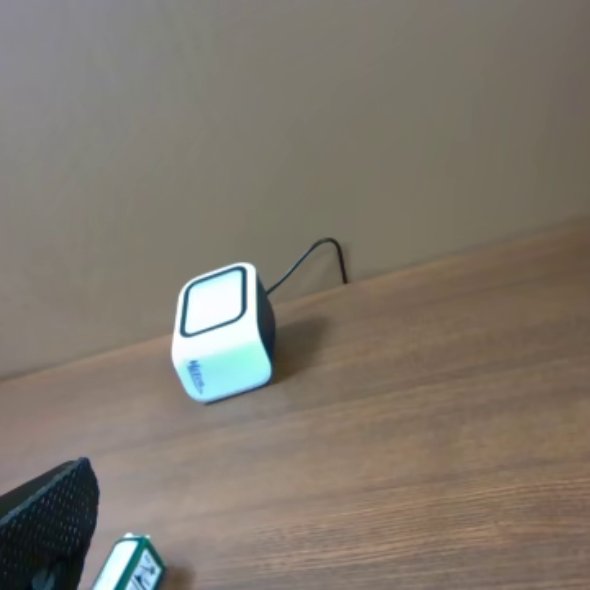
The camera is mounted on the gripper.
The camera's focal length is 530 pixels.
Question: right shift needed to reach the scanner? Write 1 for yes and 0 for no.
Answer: 0

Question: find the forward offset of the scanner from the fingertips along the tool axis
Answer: 35.7 centimeters

